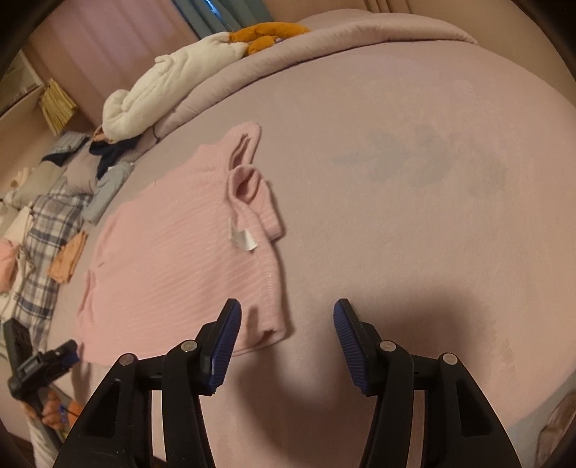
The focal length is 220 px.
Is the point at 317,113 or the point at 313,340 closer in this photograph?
the point at 313,340

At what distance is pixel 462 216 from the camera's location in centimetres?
11.6

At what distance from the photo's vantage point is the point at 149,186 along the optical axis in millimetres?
361

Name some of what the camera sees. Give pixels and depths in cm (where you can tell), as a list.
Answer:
- white blanket (172, 83): 45.1 cm
- plaid fabric (43, 245)
- white label (243, 239): 17.5 cm

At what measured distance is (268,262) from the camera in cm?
15.8

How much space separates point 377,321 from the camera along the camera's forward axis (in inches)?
4.41

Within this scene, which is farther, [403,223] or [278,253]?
[278,253]

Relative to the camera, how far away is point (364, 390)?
0.064 meters

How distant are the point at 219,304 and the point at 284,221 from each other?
82 millimetres

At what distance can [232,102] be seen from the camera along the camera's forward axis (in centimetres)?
45.1

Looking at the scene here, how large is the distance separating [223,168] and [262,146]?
5.6 cm

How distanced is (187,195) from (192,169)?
7.6 centimetres

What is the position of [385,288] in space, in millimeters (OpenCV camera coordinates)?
(58, 23, 119)

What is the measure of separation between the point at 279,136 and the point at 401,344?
255 millimetres

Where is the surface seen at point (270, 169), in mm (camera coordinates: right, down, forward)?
(-17, -82, 221)

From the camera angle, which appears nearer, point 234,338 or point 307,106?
point 234,338

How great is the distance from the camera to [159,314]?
7.14 inches

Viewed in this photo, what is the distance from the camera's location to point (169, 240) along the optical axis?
0.227 metres
